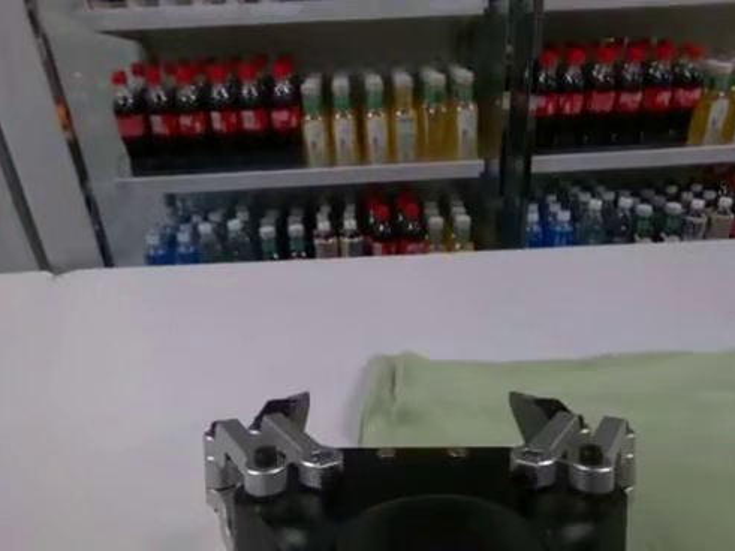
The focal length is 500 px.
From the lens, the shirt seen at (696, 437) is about 28.4 cm away.
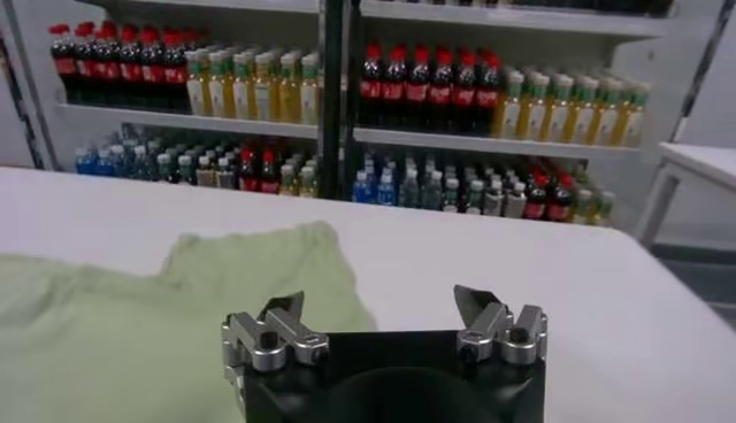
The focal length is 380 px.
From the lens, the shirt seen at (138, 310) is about 31.0 cm away.
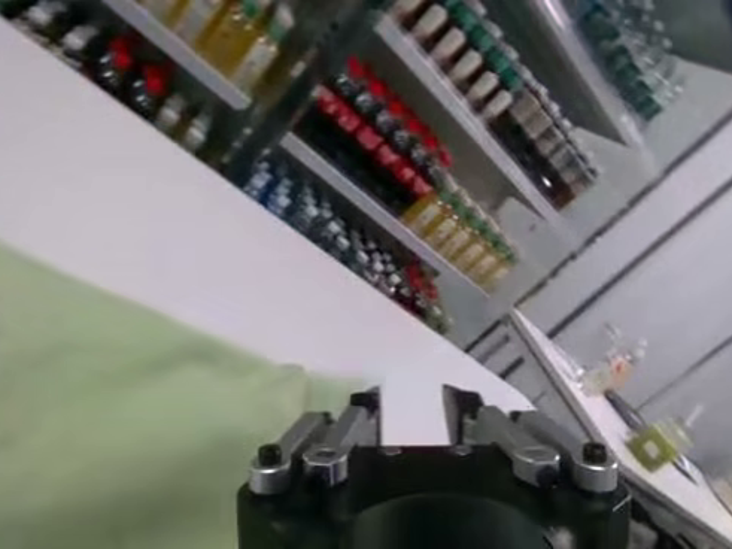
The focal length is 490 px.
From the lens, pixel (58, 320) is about 25.1 cm away.
